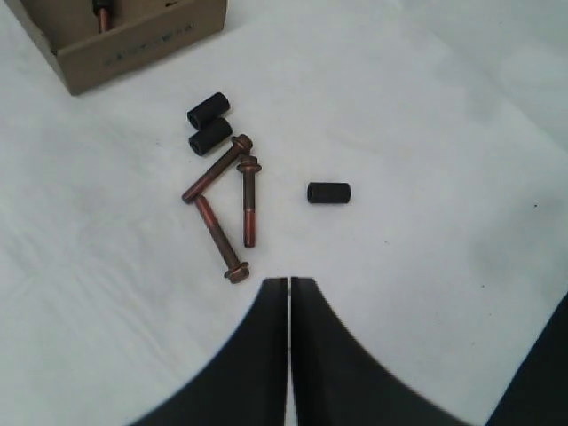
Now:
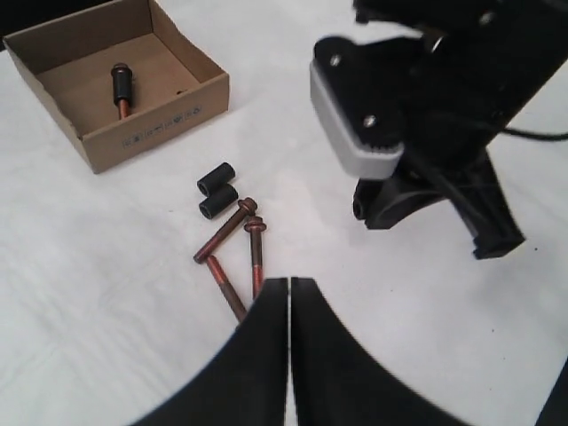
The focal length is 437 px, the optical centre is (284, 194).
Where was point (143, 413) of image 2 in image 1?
[126, 355]
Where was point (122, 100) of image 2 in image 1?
[102, 10]
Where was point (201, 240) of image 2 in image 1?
[191, 179]
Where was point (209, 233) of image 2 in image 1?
[198, 171]
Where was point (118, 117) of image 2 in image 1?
[98, 30]
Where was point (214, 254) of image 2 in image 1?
[204, 194]
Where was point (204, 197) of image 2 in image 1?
[195, 130]
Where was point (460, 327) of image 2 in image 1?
[455, 281]
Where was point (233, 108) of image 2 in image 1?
[229, 28]
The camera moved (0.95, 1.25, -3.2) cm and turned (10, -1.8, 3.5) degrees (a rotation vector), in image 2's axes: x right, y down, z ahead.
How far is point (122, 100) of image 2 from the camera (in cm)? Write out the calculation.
In image 1: (102, 10)
Lens distortion: small
With the camera's turn undone = (102, 10) rotated by (-10, 1.8, -3.5) degrees = (119, 106)
Parallax in y = 106 − 100 = 6 px, too small to triangulate
Estimated depth ≈ 43.6 cm
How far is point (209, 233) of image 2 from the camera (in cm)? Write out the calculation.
In image 1: (198, 171)
Lens distortion: small
With the camera's turn undone = (198, 171) rotated by (-10, 1.8, -3.5) degrees = (213, 252)
Parallax in y = 252 − 233 = 19 px
Pixels from centre = 252 − 194 = 58 px
Depth = (focal length × move down − pixels from centre × move ahead) ÷ parallax = (437 × 1.25 − 58 × (-3.2)) ÷ 19 = (546.25 − (-185.6)) ÷ 19 = 731.85 ÷ 19 = 38.5 cm
